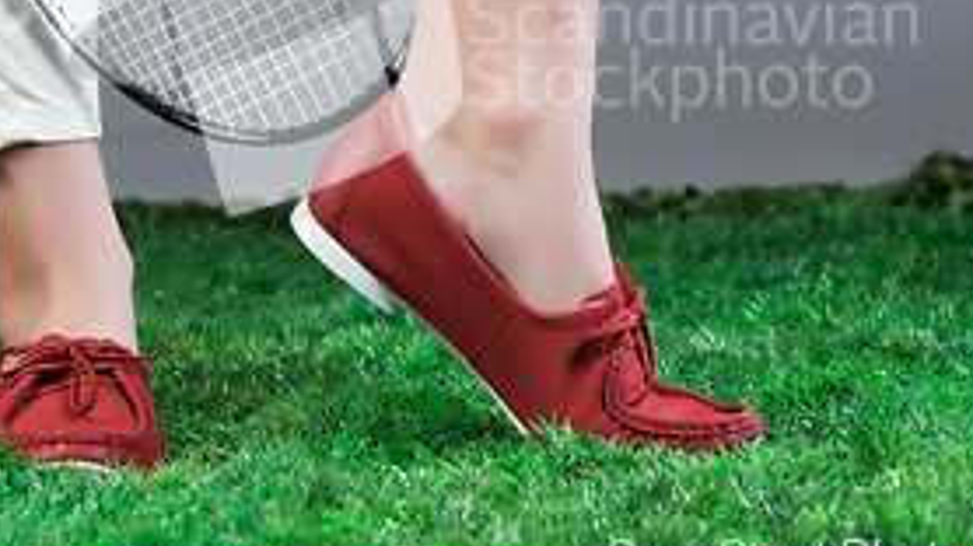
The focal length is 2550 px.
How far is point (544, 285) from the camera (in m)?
1.174
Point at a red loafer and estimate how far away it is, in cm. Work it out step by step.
Pixel: (495, 316)
Opposite edges: (320, 183), (722, 449)
Apparent span = √((722 - 320)² + (449 - 183)²) = 482 px
True span ≈ 22.4 cm
Depth = focal length · true span / apparent span = 2550 · 22.4 / 482 = 118.5 cm
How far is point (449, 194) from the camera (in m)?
1.173
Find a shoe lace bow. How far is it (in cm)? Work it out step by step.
Pixel: (628, 334)
Opposite edges: (617, 309), (649, 386)
Apparent span = √((649 - 617)² + (386 - 309)²) = 83 px
True span ≈ 3.9 cm
Depth = focal length · true span / apparent span = 2550 · 3.9 / 83 = 119.8 cm
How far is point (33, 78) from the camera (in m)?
1.192
